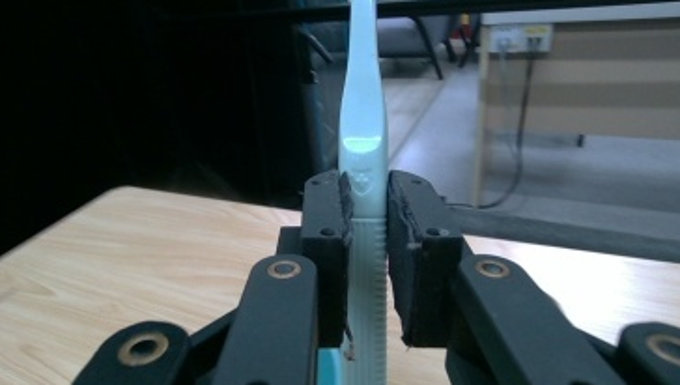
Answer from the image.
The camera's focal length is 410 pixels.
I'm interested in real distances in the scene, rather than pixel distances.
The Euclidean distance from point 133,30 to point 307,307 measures 1299 millimeters.
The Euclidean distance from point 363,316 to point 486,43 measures 1323 millimeters.
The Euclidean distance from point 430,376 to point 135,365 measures 262 millimeters.
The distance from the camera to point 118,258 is 434 millimeters.
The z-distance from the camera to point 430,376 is 278 millimeters.
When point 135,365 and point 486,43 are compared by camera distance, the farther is point 486,43.
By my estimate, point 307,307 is 62 millimeters from the camera.
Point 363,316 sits 98 millimeters from the camera.
